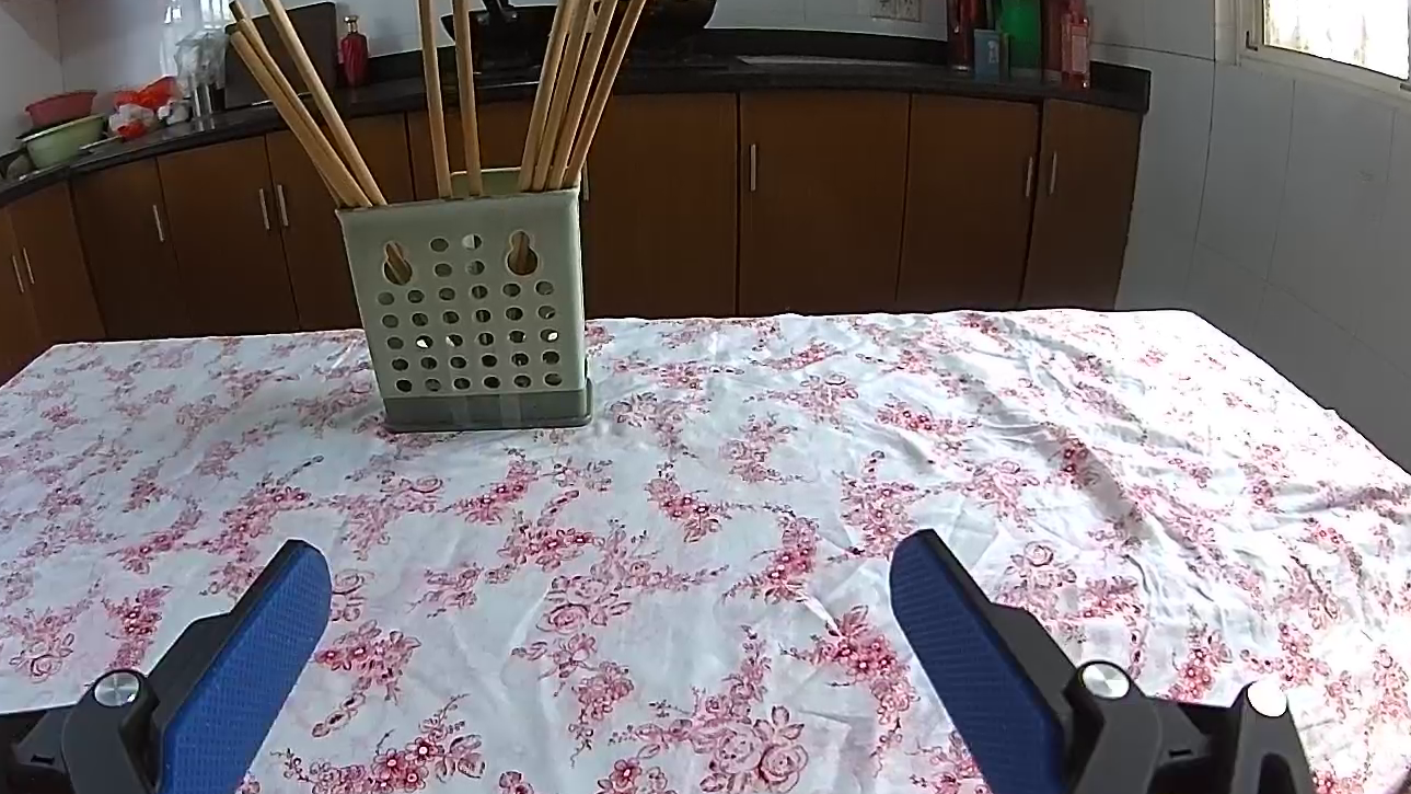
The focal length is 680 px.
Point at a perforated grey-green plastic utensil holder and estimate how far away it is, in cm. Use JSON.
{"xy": [476, 331], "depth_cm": 37.5}
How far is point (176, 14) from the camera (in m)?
1.814
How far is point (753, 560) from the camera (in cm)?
29.0
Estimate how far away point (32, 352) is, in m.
1.351
